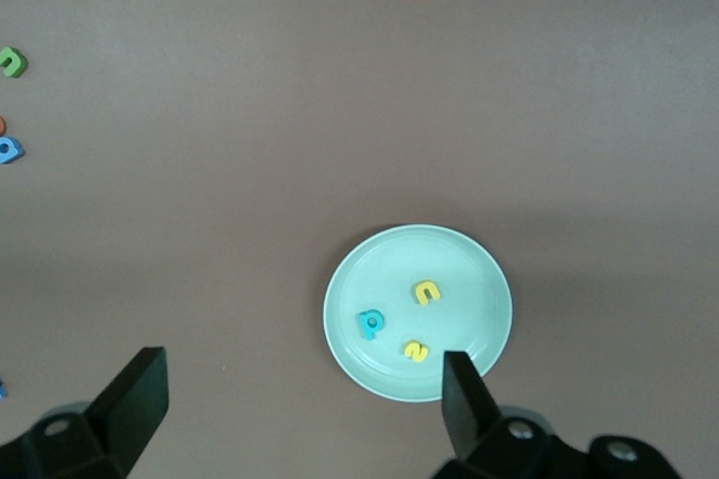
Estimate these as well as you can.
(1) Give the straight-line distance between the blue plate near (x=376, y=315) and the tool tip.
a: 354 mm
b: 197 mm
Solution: a
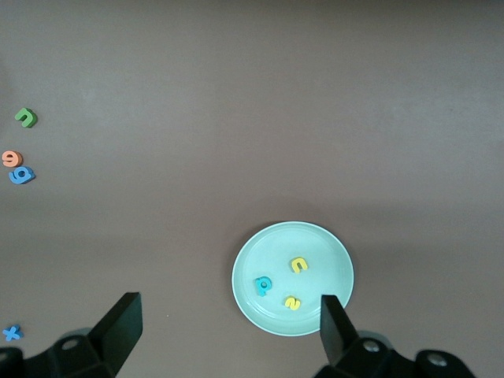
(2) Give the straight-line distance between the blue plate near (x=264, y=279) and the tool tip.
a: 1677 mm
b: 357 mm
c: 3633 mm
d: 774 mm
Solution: b
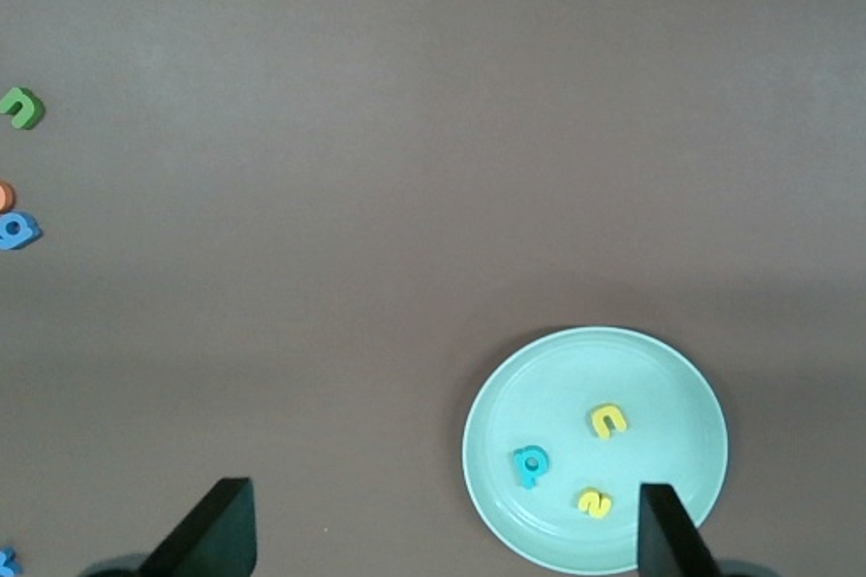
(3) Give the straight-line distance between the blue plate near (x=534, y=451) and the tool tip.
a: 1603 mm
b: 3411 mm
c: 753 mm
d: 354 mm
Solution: d
